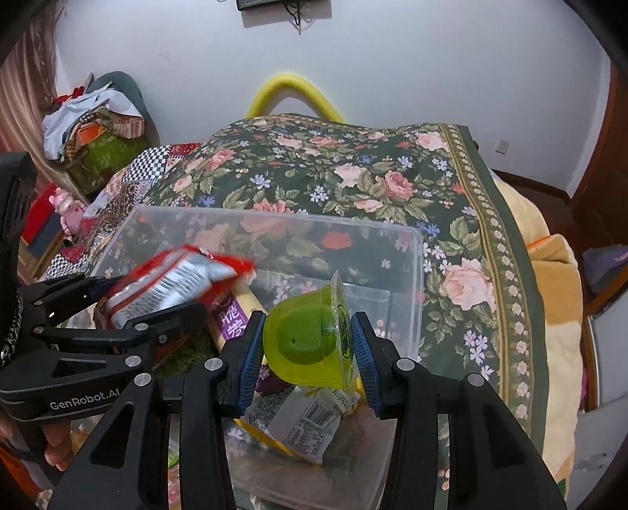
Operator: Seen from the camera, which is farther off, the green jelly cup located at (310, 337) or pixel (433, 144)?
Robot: Pixel (433, 144)
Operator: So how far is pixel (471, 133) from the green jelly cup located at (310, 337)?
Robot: 149.7 centimetres
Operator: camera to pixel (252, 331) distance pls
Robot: 9.7 centimetres
